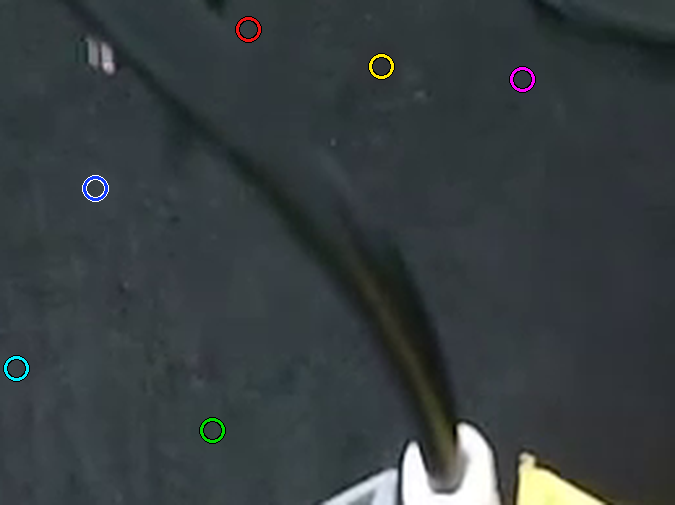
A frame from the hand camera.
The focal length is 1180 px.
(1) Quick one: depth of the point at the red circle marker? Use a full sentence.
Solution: The image puts the point at the red circle marker at a depth of 23cm.
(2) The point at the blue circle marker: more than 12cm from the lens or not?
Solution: yes
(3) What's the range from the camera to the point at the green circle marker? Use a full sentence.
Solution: The range from the camera to the point at the green circle marker is 19cm.
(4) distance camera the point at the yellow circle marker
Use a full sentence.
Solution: Looking through the camera, the point at the yellow circle marker is about 23cm away.
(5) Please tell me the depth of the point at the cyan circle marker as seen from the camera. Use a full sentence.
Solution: The depth of the point at the cyan circle marker is 19cm.
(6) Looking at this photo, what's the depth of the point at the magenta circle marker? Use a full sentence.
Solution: The range from the camera to the point at the magenta circle marker is 22cm.
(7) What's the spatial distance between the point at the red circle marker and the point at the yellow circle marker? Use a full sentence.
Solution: The real-world distance between the point at the red circle marker and the point at the yellow circle marker is approximately 3cm.
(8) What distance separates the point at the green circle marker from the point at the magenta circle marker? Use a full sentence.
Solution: distance from the point at the green circle marker to the point at the magenta circle marker is roughly 9cm
